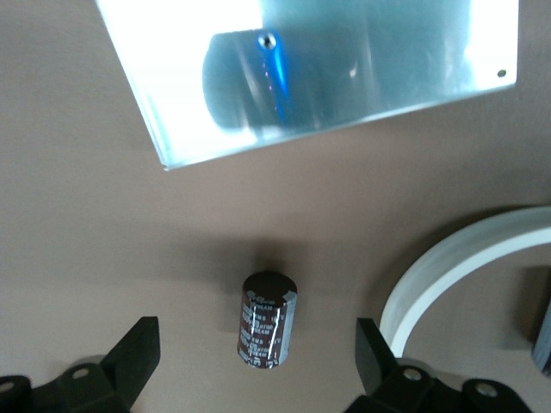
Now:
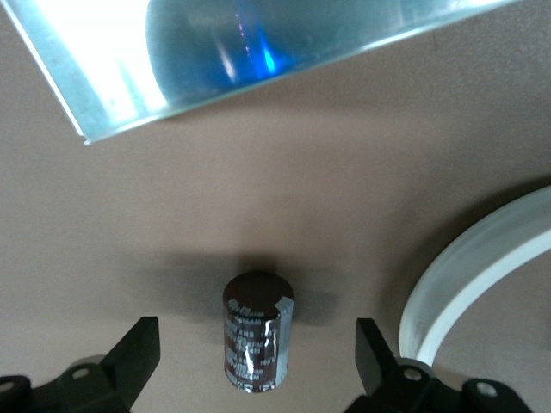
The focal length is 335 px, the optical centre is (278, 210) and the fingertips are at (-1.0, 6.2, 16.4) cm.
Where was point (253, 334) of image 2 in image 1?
[265, 318]
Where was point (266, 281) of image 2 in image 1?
[277, 279]
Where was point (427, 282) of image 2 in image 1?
[403, 285]
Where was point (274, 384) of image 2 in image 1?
[277, 361]
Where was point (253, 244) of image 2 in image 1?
[267, 244]
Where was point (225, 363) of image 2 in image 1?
[239, 343]
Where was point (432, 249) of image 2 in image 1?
[410, 257]
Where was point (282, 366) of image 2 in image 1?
[285, 348]
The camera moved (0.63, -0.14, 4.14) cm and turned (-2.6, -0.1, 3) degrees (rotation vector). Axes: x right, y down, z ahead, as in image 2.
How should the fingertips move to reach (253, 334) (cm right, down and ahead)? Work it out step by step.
Same point in image 1: (265, 318)
Lens distortion: small
Without the rotation = (265, 318) rotated by (2.6, 0.1, -3) degrees = (271, 302)
Disparity in y = 302 - 334 = -32 px
Pixels from centre = 302 - 210 = 92 px
Depth = (focal length × move down - pixels from centre × move ahead) / disparity = (335 × (-0.14) - 92 × 4.14) / (-32) = (-46.9 - 380.88) / (-32) = -427.78 / (-32) = 13.4 cm
Right of the camera = (x - centre x) × depth / focal length = (253 - 278) × 13.4 / 335 = -1.0 cm
Down from the camera = (y - centre y) × depth / focal length = (334 - 210) × 13.4 / 335 = 5.0 cm
Offset = (right, down, depth) - fingertips = (-1.0, 5.0, 13.4) - (-1.0, 6.2, 16.4) = (0.0, -1.2, -3.0) cm
Would closing now pinch that exact spot? maybe
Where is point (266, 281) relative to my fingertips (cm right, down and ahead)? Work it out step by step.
Same point in image 1: (277, 279)
Lens distortion: small
Without the rotation = (277, 279) rotated by (2.6, 0.1, -3) degrees = (281, 263)
Disparity in y = 263 - 281 = -18 px
Pixels from centre = 263 - 210 = 53 px
Depth = (focal length × move down - pixels from centre × move ahead) / disparity = (335 × (-0.14) - 53 × 4.14) / (-18) = (-46.9 - 219.42) / (-18) = -266.32 / (-18) = 14.8 cm
Right of the camera = (x - centre x) × depth / focal length = (266 - 278) × 14.8 / 335 = -0.5 cm
Down from the camera = (y - centre y) × depth / focal length = (281 - 210) × 14.8 / 335 = 3.1 cm
Offset = (right, down, depth) - fingertips = (-0.5, 3.1, 14.8) - (-1.0, 6.2, 16.4) = (0.5, -3.1, -1.6) cm
Would closing now pinch that exact spot? no
